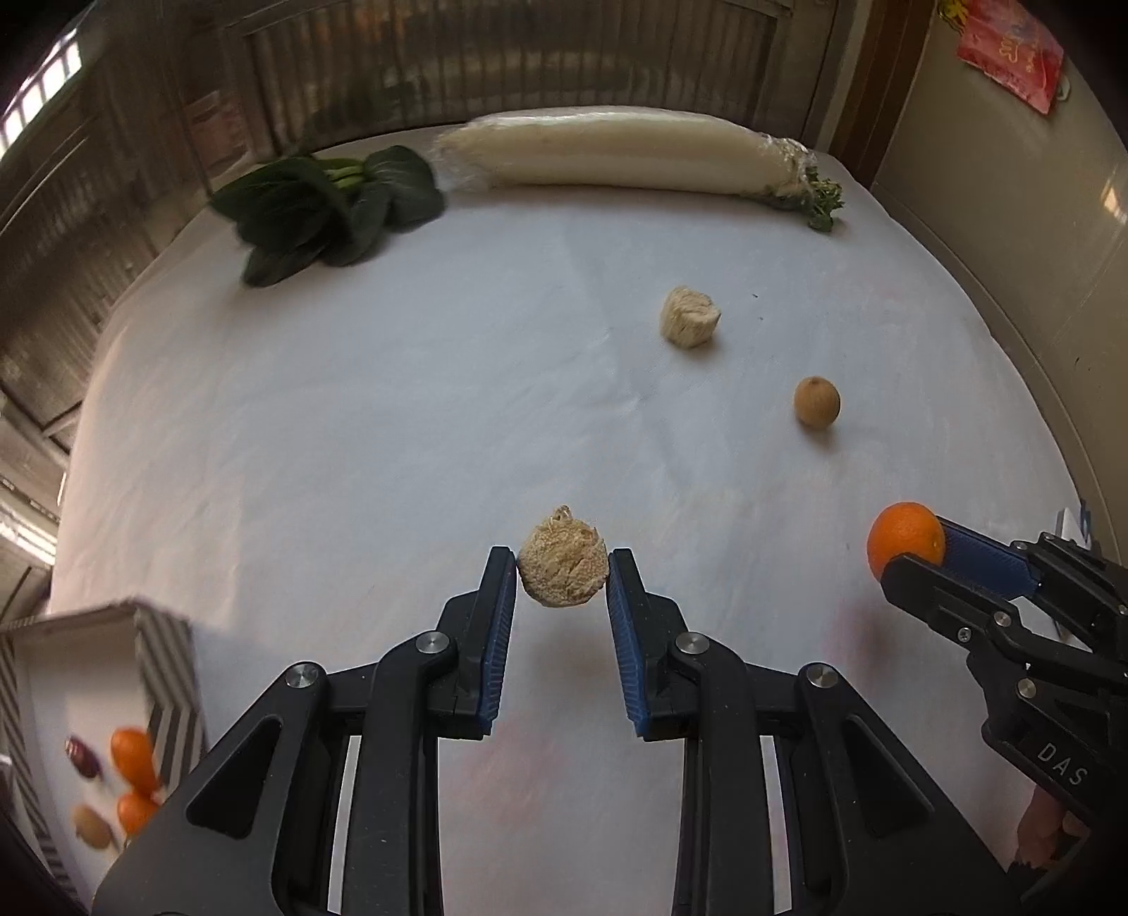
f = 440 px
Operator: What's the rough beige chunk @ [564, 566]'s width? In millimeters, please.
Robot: 25 millimeters
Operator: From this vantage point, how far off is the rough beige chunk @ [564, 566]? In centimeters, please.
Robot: 11.2 centimeters
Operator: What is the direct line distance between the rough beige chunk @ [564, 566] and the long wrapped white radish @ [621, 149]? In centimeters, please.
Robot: 29.1 centimeters
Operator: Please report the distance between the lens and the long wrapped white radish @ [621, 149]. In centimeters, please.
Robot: 25.2 centimeters
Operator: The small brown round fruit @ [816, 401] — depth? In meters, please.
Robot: 0.177 meters
